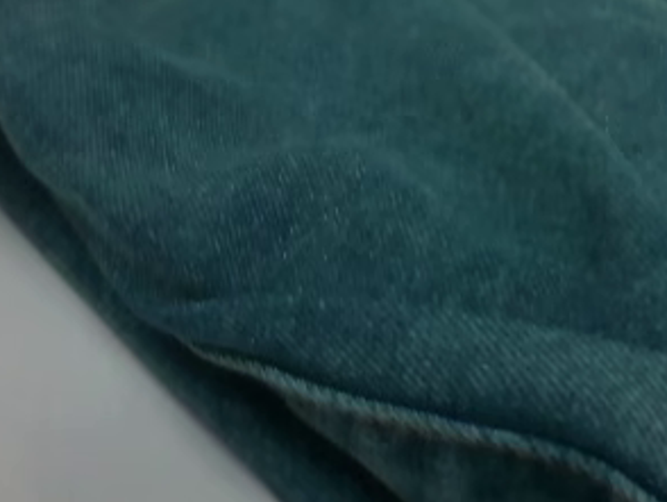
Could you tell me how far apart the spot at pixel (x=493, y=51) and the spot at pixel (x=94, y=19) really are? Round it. About 8 centimetres, straight-line.
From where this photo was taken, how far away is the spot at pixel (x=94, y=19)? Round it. Around 28 centimetres.
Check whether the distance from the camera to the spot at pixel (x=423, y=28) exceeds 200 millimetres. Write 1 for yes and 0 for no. 1
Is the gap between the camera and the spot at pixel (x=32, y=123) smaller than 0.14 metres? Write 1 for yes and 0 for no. 0
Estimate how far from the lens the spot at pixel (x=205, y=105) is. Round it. Depth: 26 centimetres.
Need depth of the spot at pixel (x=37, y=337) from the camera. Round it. About 23 centimetres.
